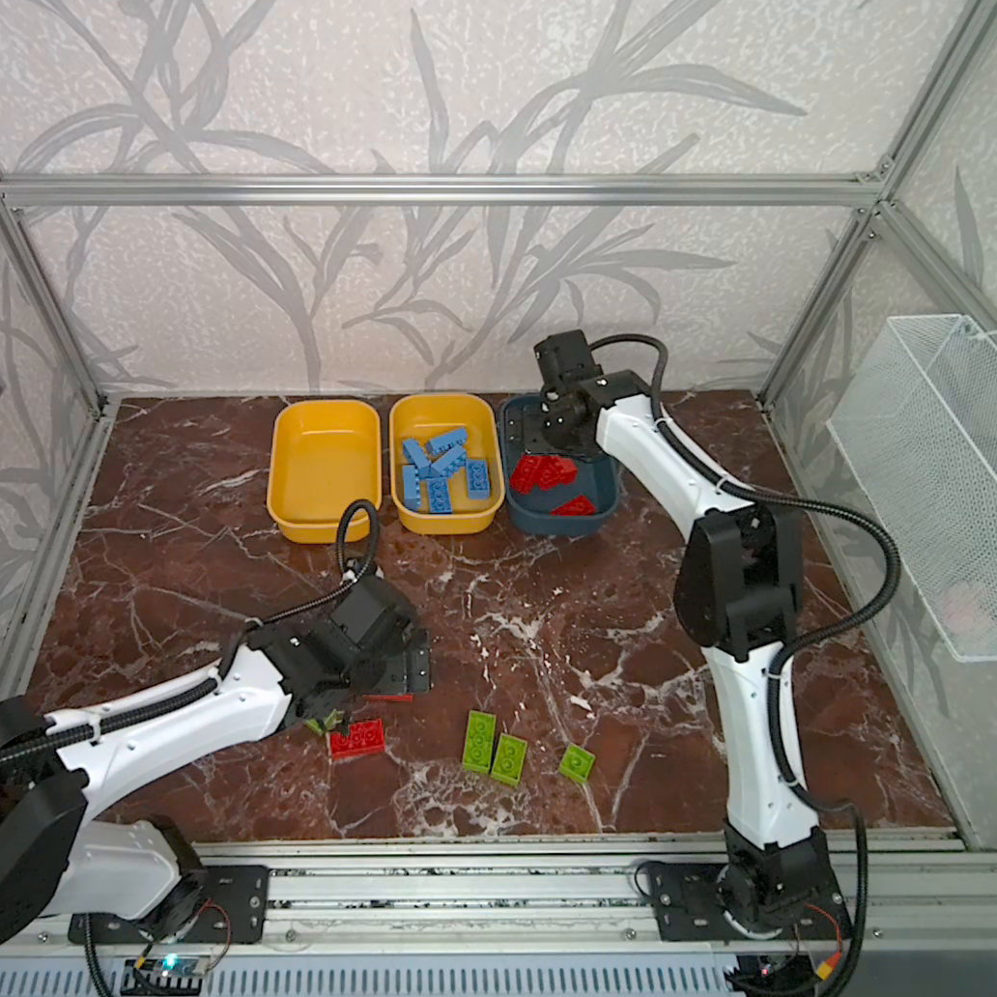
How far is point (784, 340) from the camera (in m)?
1.187
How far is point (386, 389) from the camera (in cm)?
126.3
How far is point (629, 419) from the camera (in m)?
0.718
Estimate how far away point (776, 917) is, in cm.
68.4
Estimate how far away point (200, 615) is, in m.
0.974
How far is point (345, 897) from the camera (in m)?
0.764
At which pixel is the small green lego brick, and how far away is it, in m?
(577, 763), 0.828 m
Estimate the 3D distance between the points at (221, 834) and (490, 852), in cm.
30.5
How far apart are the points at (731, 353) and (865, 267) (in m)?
0.234
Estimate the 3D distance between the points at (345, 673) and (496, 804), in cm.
31.1
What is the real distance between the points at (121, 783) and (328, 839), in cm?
40.8
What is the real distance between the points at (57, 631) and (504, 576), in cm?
61.8
